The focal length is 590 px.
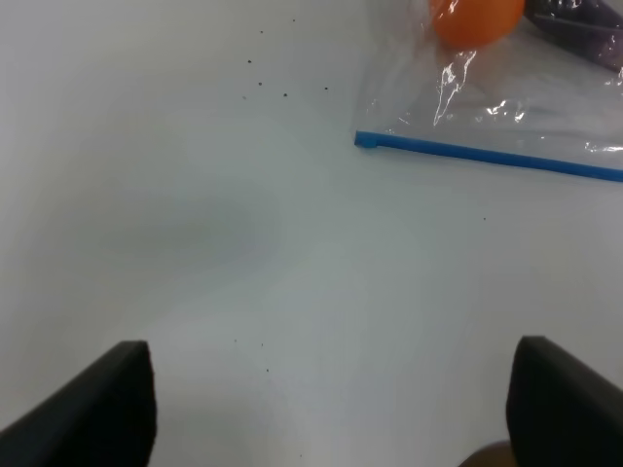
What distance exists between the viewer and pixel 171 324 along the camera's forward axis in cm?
37.8

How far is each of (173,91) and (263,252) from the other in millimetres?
173

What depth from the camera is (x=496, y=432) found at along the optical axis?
0.34 m

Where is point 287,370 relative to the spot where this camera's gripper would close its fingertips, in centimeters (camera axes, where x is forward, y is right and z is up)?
(23.8, -2.1, -5.1)

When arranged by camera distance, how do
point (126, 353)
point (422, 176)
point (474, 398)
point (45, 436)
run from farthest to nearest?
point (422, 176) → point (474, 398) → point (126, 353) → point (45, 436)

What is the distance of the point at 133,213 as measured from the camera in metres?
0.43

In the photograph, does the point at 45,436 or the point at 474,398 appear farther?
the point at 474,398

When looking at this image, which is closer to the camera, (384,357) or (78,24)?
(384,357)

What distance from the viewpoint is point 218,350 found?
14.49 inches

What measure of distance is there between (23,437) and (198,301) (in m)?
0.30

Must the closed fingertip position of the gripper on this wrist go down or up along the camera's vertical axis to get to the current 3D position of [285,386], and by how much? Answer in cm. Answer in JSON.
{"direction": "down", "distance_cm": 6.0}

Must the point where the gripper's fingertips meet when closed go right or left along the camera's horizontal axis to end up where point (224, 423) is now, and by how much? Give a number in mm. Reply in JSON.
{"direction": "left", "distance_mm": 57}

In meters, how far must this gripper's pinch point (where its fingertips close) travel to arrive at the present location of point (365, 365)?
0.25

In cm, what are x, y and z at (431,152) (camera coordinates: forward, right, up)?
(47.0, 9.1, 6.8)

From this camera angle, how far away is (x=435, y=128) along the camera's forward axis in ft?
1.58

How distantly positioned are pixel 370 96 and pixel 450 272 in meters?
0.18

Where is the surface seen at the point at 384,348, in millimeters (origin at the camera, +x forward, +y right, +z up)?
(370, 43, -70)

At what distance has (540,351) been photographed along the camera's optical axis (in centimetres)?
11.2

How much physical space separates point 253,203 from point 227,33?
0.608ft

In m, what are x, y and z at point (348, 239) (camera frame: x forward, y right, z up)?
(0.421, 0.022, -0.002)

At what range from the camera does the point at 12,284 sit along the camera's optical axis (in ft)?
1.29

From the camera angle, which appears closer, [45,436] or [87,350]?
[45,436]

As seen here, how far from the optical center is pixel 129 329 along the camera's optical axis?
1.234 ft

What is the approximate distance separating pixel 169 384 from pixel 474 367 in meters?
0.18

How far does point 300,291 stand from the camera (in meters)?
0.39

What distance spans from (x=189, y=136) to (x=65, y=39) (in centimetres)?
16.1

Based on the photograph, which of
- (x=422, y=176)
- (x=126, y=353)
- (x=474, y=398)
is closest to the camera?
(x=126, y=353)
